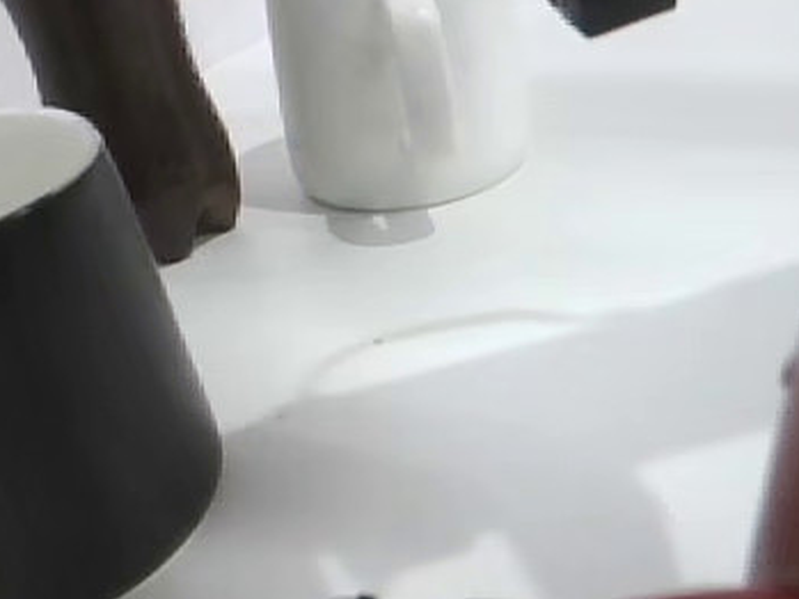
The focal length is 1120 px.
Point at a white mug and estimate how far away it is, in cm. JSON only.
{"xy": [392, 76], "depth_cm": 35.5}
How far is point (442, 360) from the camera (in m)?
0.300
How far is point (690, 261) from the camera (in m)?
0.324
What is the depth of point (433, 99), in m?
0.358
